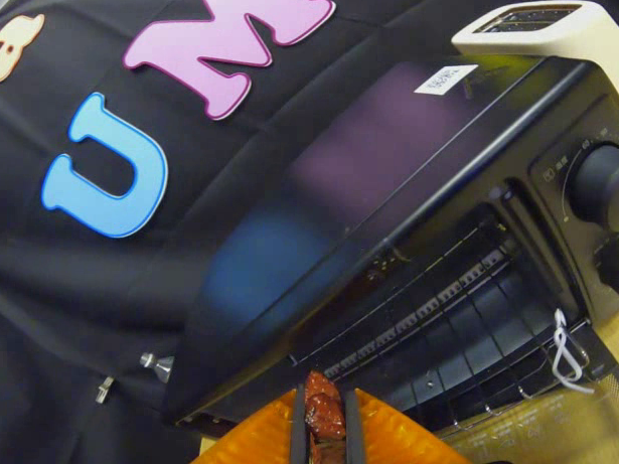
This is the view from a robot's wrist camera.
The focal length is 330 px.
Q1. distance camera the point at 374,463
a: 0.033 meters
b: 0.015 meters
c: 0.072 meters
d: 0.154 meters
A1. c

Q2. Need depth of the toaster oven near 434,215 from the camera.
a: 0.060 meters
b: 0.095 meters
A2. b

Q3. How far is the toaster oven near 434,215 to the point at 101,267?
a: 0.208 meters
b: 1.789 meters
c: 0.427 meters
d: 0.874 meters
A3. d

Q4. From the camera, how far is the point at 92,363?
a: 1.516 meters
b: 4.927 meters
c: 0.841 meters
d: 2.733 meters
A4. c

